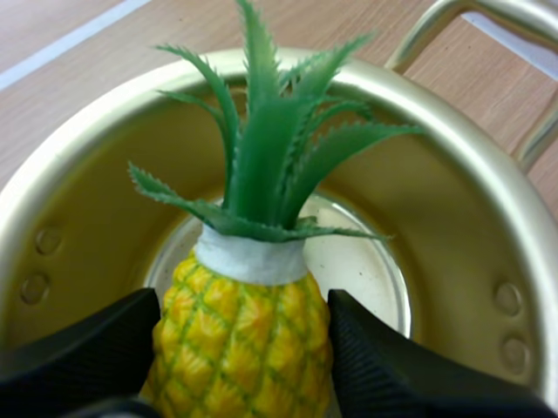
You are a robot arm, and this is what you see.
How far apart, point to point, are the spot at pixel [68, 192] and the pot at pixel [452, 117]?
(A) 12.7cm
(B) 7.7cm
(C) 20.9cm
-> (A)
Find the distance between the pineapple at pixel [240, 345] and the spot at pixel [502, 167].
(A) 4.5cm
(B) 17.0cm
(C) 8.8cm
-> (C)
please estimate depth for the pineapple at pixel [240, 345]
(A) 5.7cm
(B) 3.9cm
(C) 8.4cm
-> (C)
